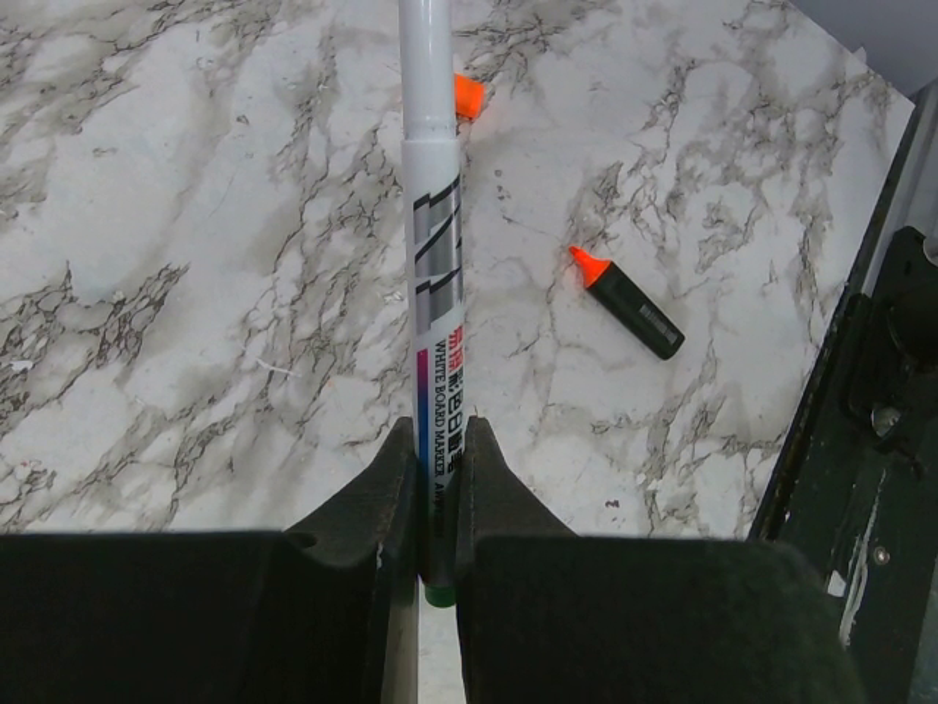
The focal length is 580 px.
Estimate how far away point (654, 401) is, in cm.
38.0
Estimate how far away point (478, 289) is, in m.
0.365
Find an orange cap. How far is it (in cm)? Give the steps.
Position in the image: (471, 91)
Edges: (469, 79), (469, 119)
Size in the image = 119 − 79 = 40 px
Real size ≈ 2.6 cm
Depth = focal length × real size / size in the image = 580 × 2.6 / 40 = 37.7 cm
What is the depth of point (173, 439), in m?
0.293
